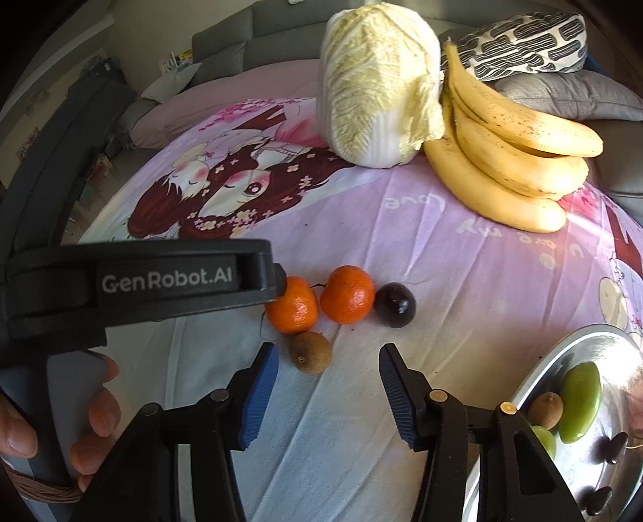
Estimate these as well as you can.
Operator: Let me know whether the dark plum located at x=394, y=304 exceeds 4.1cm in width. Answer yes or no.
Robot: no
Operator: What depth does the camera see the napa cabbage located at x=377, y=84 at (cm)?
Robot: approximately 13.3cm
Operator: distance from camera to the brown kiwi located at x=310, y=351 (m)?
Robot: approximately 0.137m
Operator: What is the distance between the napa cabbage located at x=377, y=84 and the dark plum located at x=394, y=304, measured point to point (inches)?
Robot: approximately 6.2in
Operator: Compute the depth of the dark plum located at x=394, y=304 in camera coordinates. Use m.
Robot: approximately 0.142m
